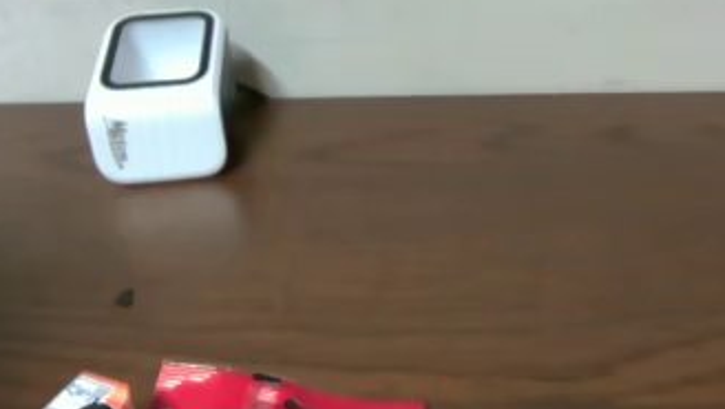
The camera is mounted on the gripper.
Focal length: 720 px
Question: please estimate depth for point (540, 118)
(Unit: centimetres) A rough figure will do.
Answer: 55 cm

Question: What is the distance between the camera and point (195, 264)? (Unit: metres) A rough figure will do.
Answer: 0.43 m

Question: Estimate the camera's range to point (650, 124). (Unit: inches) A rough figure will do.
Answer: 21 in

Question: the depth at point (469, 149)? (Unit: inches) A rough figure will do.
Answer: 21 in

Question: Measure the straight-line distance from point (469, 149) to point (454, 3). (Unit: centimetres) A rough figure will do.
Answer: 13 cm

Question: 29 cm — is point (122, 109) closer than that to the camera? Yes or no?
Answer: no

